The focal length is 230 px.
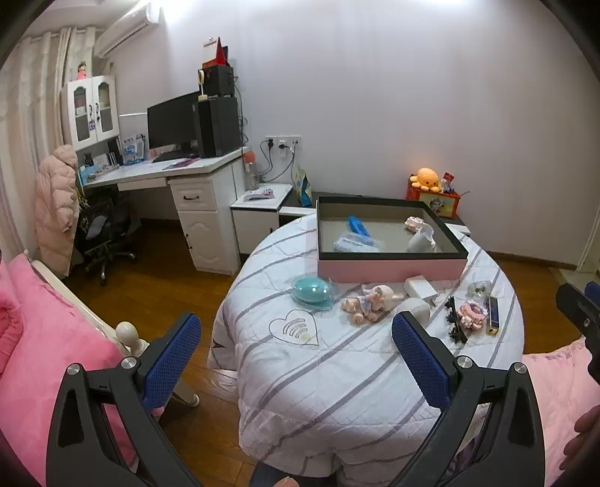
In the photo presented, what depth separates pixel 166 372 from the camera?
0.071m

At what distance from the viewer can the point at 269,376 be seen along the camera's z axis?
0.812ft

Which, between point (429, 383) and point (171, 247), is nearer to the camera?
point (429, 383)

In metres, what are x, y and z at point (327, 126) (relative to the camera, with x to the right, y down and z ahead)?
(0.211, -0.768, 1.322)

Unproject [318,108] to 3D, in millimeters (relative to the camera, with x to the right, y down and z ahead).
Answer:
(153, -871, 1271)

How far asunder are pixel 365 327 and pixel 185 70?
1.962 m

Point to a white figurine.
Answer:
(414,308)

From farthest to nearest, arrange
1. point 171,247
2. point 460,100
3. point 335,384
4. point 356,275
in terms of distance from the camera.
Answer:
point 171,247
point 460,100
point 356,275
point 335,384

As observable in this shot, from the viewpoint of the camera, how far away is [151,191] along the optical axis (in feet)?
6.339

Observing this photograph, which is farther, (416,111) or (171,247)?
(171,247)

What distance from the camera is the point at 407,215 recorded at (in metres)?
0.540

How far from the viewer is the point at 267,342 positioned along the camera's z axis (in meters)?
0.284

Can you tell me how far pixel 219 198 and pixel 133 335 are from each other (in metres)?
0.902

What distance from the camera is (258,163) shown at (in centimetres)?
155.7

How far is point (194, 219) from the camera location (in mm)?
1272

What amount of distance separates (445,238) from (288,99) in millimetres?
1312

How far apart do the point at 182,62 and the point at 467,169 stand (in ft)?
7.364

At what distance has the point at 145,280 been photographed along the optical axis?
4.703 feet
